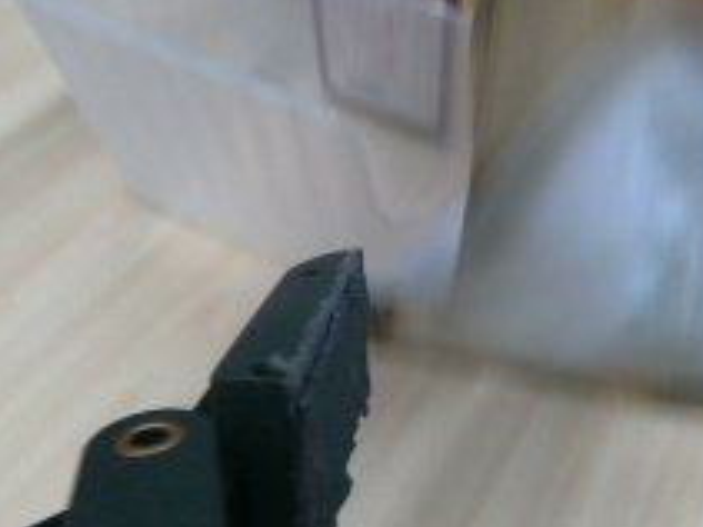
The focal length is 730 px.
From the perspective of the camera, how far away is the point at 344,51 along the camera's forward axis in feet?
0.924

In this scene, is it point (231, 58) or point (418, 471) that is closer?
point (418, 471)

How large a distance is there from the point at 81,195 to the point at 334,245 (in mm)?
111

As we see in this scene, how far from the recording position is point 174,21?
0.285 metres

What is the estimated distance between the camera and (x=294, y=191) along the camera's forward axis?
212 mm

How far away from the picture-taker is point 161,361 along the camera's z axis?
0.241 metres

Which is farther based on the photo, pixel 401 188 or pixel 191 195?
pixel 401 188

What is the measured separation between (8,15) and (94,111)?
155 mm

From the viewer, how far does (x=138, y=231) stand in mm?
274

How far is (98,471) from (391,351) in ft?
0.570

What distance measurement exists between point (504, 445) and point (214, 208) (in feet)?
0.401

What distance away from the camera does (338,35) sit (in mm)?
277

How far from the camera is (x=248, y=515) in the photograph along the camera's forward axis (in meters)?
0.076

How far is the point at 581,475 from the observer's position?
207mm

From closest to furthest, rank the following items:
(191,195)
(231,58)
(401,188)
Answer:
(191,195)
(401,188)
(231,58)

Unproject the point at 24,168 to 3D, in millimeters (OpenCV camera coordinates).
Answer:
(-119, -35, 295)

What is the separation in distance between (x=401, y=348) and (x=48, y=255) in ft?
0.414

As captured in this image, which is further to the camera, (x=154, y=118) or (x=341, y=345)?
(x=154, y=118)

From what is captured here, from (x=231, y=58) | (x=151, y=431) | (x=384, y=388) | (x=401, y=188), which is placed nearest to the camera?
(x=151, y=431)

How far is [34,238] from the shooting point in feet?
0.899

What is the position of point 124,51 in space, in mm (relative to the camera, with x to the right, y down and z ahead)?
(-57, -54, 199)

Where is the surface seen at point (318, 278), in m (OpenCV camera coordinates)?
(-0.004, 0.002, 0.095)

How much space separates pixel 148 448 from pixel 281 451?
12 millimetres
